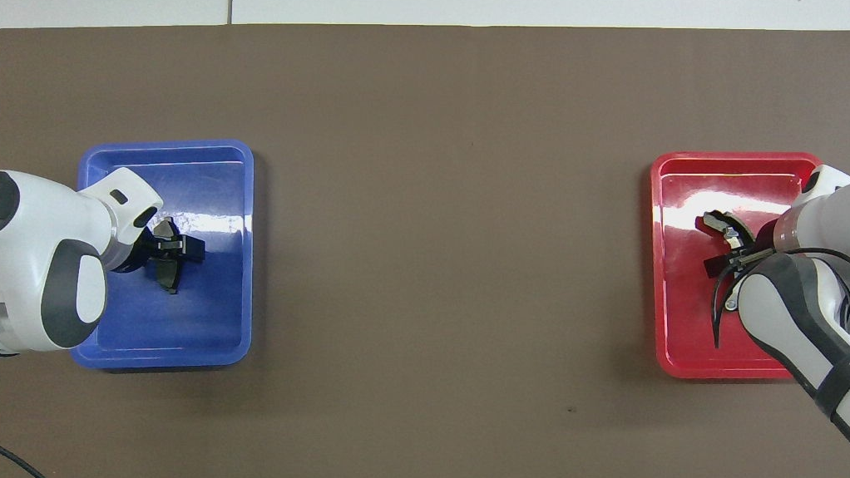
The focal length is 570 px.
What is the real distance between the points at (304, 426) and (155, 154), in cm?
46.5
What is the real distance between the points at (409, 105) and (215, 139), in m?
0.30
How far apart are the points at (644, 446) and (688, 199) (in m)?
0.38
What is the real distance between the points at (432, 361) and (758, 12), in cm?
75.2
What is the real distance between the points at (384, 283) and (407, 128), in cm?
24.3
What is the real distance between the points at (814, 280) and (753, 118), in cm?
44.7
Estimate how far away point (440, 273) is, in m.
0.85
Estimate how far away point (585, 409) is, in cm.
83.7
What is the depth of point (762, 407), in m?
0.83
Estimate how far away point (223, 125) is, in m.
0.88
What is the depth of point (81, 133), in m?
0.88
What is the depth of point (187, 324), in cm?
84.3
